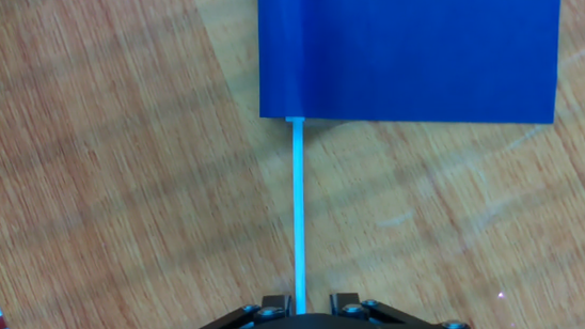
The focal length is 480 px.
How far does the spot at pixel (46, 111) lie from the point of view of this shot? In cm, please. Leave out the unit.
27.1

what depth is the spot at pixel (83, 268) at
In cm, please. Leave out the unit.
27.7

What's the range from the camera to the spot at pixel (328, 58)? In cm, please. Leave out the unit.
26.5

At what distance from the camera does the spot at pixel (578, 236) appear? In cm, please. Leave out the unit.
27.5

Distance between the spot at pixel (46, 111) and the spot at pixel (328, 58) please
In cm, please. Leave out the unit.
15.6

